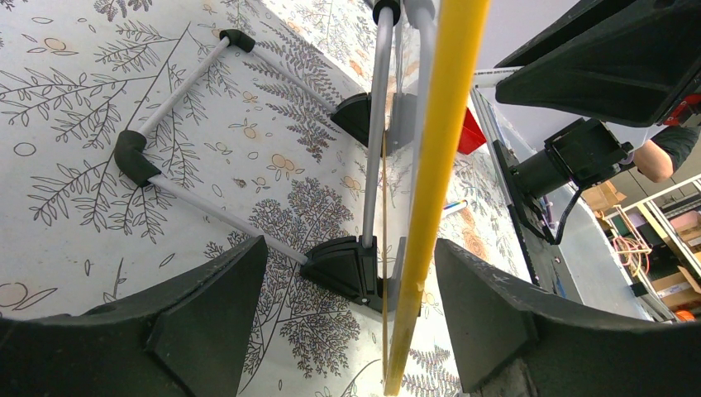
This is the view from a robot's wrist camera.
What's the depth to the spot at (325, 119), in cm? about 28.5 cm
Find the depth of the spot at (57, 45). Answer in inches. about 6.3 in
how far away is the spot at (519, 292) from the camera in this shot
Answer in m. about 0.087 m
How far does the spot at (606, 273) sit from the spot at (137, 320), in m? about 0.833 m
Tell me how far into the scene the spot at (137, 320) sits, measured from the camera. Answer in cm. about 6.4 cm
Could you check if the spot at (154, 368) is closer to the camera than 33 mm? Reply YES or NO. NO
